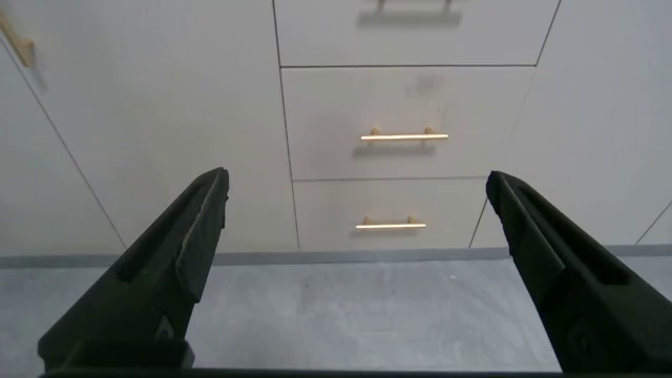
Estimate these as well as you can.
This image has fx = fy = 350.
The maximum extent of the drawer at x=458, y=100 is roughly 418 millimetres.
Weighing the brass handle at x=412, y=224 against the gold handle at x=22, y=45 for camera distance, the nearer is the gold handle.
